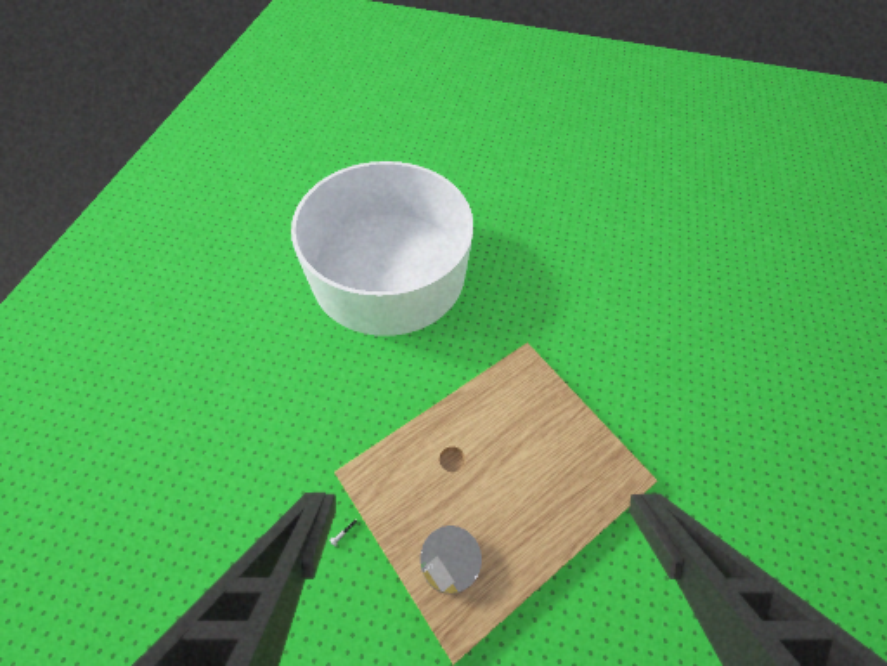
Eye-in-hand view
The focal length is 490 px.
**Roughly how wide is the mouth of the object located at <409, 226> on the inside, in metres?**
~0.156 metres

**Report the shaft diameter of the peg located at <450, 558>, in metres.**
~0.042 metres

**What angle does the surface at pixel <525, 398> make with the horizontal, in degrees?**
~0°

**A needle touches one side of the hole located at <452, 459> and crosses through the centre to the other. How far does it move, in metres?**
~0.021 metres

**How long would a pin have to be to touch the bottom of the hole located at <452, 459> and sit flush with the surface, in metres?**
~0.012 metres

